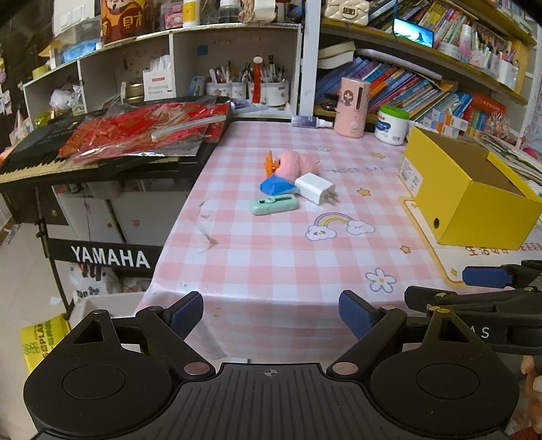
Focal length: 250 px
Identify whichever of pixel (383, 262) and pixel (162, 169) lies farther from the camera.
=> Pixel (162, 169)
How far is pixel (162, 169) to pixel (387, 116)?
=> 58.2 centimetres
how far pixel (380, 84) from pixel (383, 262)
=> 66.4 centimetres
Distance to pixel (237, 17) exceeds distance to pixel (380, 339) by how much?
=> 48.5 centimetres
What's the distance from my viewpoint to pixel (118, 200)?
=> 97.0 centimetres
What distance is there between pixel (118, 200) and pixel (237, 17)?
=> 87.5 centimetres
